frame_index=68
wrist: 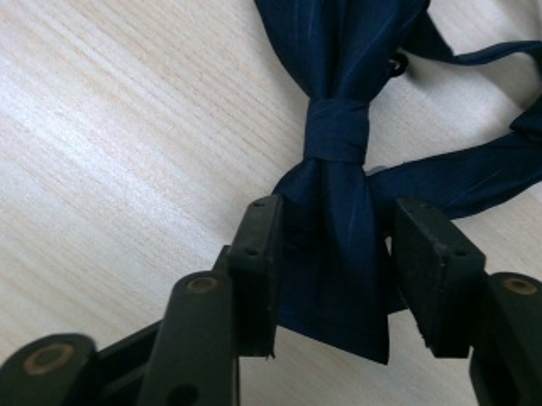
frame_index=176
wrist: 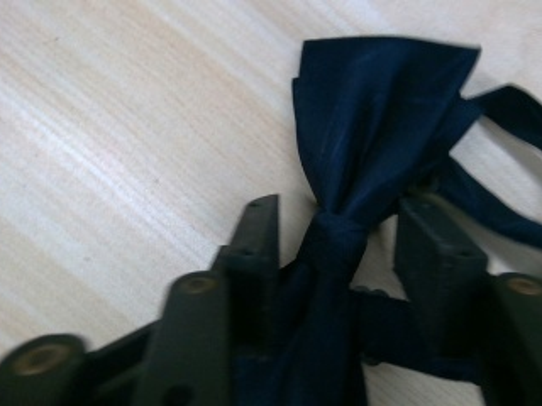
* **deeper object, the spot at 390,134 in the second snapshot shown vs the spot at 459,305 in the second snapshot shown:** the spot at 390,134 in the second snapshot shown
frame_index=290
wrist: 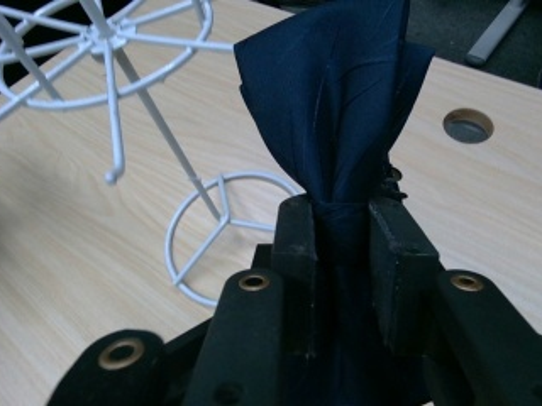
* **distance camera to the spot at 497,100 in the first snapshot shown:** 11.3 cm
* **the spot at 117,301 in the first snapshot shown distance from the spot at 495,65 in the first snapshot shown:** 14.5 cm
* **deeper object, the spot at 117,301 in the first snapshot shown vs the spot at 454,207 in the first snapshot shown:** the spot at 117,301 in the first snapshot shown
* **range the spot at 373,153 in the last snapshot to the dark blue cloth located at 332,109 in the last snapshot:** 1.6 cm
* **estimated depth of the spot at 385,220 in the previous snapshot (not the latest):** 9.7 cm
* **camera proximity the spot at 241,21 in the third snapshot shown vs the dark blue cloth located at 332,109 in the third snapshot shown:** the dark blue cloth located at 332,109 in the third snapshot shown
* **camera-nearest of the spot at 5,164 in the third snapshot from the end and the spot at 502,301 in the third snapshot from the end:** the spot at 502,301 in the third snapshot from the end
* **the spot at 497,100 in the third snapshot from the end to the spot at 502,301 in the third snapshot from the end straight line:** 8.0 cm
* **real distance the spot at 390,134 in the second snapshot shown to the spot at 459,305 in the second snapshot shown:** 4.5 cm
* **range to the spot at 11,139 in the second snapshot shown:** 12.7 cm
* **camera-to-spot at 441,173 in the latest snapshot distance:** 33.3 cm
